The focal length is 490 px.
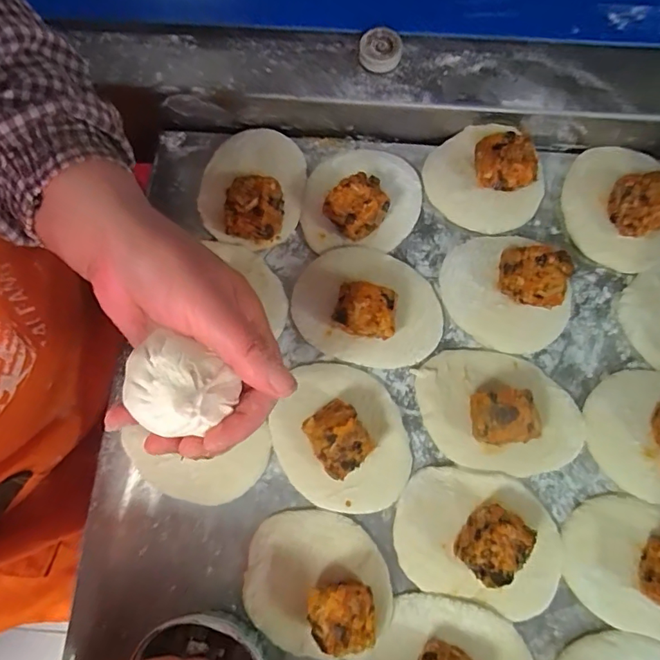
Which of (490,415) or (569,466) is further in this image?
(569,466)

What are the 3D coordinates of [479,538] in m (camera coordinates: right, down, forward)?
(0.089, 0.124, 0.288)

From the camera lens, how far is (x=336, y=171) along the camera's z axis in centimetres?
37.4

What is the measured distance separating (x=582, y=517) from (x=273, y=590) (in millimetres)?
206

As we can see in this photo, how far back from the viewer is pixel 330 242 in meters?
0.361

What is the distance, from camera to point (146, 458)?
33.2 cm

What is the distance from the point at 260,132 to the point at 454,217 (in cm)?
16.6

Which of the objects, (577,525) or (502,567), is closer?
(502,567)

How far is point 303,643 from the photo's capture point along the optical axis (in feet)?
0.989

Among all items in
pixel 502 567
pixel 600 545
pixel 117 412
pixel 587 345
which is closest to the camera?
pixel 117 412

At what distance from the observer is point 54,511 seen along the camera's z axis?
36.8 centimetres

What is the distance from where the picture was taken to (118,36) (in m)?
0.372

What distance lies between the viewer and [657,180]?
0.343m

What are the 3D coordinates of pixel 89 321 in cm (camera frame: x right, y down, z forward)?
(-19.8, -0.7, 40.2)

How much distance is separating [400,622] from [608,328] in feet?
0.811

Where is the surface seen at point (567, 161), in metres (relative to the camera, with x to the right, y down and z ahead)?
(0.190, -0.135, 0.390)

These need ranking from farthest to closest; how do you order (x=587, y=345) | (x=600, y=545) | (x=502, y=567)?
(x=587, y=345), (x=600, y=545), (x=502, y=567)

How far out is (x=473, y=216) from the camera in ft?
1.193

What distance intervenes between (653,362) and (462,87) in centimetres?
24.0

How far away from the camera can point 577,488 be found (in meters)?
0.330

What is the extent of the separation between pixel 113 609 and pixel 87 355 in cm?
19.1

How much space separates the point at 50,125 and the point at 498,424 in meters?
0.293

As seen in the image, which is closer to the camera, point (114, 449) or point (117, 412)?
point (117, 412)
